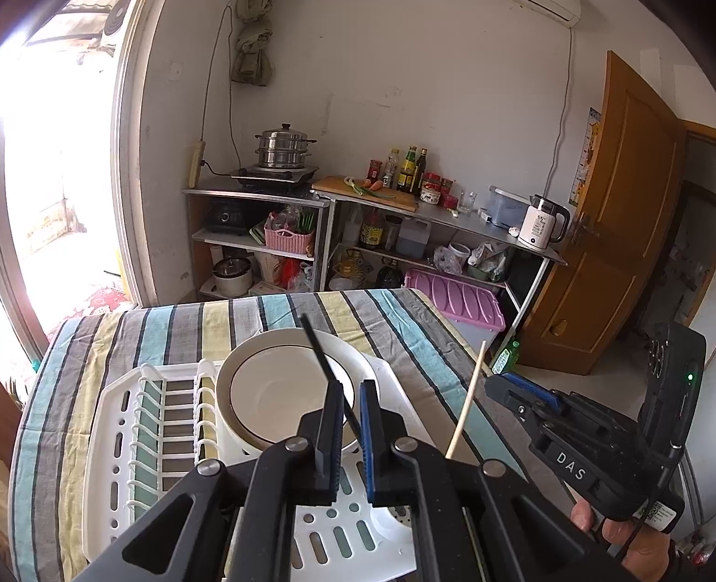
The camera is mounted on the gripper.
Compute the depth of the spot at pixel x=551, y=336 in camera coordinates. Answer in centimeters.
Approximately 138.4 cm.
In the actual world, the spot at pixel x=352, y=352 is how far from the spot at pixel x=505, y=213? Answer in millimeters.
Roughly 1300 mm.
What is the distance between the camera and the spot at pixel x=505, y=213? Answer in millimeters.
Around 1255 mm.
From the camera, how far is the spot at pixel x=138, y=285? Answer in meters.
About 1.069 m.
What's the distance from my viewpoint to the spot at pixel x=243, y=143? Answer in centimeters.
Close to 143.0 cm.
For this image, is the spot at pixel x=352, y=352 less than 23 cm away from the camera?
no
